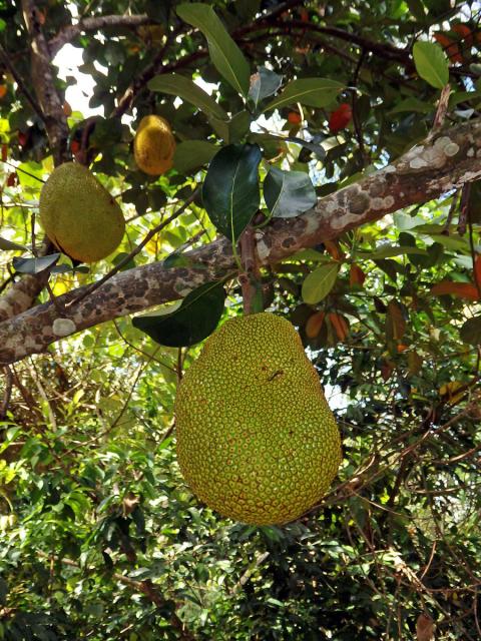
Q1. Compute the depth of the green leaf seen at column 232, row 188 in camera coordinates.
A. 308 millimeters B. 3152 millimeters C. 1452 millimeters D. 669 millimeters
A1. C.

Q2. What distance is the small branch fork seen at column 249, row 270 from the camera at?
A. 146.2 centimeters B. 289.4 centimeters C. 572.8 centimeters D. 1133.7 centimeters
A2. A.

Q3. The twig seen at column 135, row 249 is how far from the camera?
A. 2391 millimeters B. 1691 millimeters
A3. B.

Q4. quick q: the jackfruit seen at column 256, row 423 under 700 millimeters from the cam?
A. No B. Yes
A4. A.

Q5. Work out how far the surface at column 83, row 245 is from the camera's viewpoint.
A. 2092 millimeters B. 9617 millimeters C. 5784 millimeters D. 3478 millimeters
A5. A.

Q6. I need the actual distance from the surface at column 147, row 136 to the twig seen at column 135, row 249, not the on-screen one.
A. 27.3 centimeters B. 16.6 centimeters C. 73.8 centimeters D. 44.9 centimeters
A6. C.

